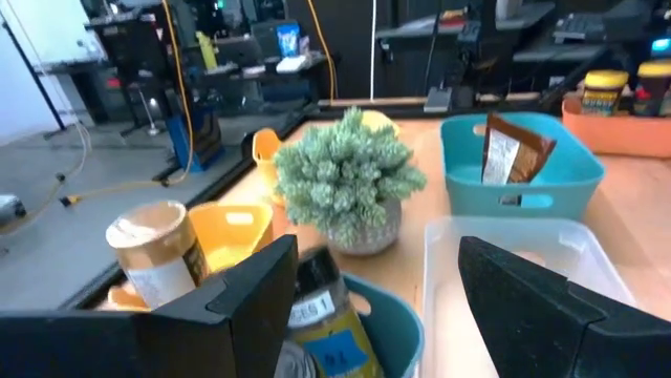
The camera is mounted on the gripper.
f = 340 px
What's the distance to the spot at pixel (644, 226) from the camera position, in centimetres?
That's 35.8 cm.

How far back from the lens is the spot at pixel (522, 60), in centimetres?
Roughly 93.0 cm from the viewpoint.

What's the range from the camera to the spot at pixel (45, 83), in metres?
3.966 m or so.

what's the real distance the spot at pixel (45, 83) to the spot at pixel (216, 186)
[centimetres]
Roughly 489.7 cm in a straight line.

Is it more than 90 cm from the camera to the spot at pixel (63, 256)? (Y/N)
Y

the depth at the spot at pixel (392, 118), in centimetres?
Roughly 78.9 cm.

